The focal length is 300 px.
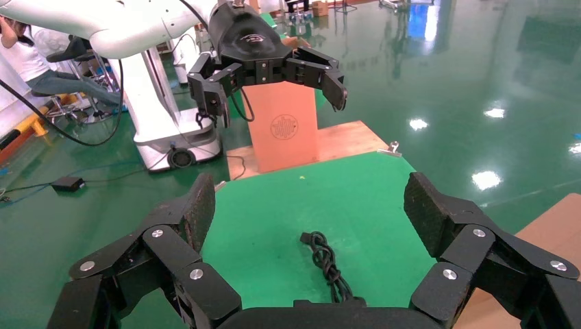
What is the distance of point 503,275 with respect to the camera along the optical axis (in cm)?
9.3

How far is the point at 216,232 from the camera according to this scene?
0.657 metres

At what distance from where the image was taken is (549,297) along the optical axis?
0.079 m

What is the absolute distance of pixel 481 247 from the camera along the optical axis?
0.091m

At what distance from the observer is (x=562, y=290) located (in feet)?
0.254

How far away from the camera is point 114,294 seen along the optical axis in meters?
0.089

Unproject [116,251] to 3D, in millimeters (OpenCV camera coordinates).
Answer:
(-55, 26, 93)

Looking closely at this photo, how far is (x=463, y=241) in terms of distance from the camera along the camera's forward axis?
93 millimetres

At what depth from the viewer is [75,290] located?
76 millimetres

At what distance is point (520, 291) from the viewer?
0.092 metres
